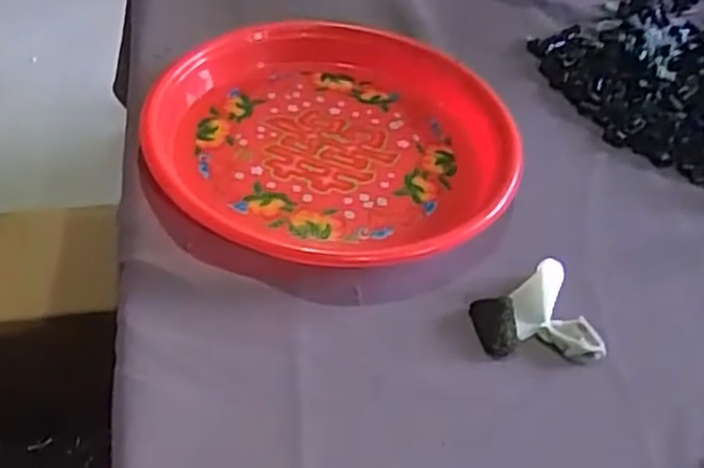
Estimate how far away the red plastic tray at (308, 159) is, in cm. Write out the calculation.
Opposite edges: (139, 149), (523, 149)
Physical size ~ 25.6 cm
Apparent size = 523 - 139 = 384 px
Focal length ~ 760 px
Depth = focal length * physical size / apparent size = 760 * 25.6 / 384 = 50.7 cm
